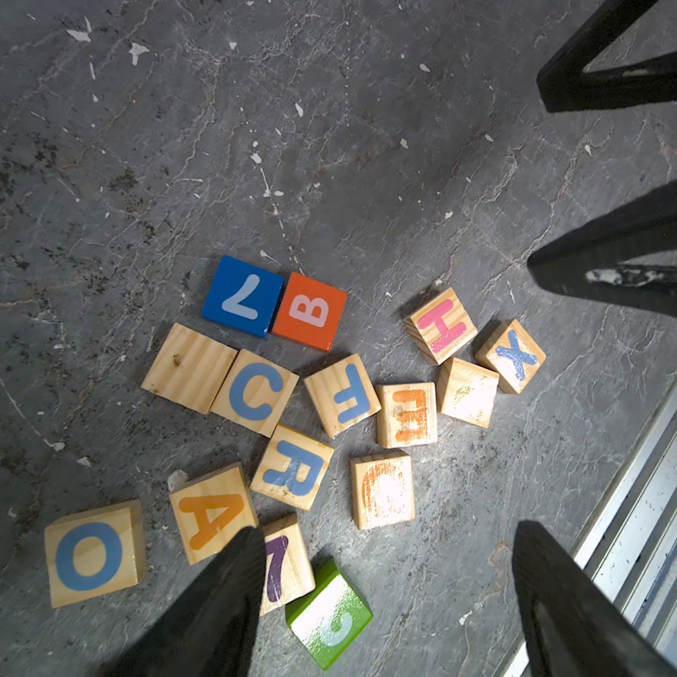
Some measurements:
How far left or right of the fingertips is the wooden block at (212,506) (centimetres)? 7.7 left
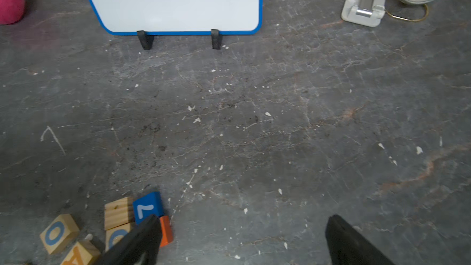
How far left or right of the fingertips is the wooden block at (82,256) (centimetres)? 19.7 left
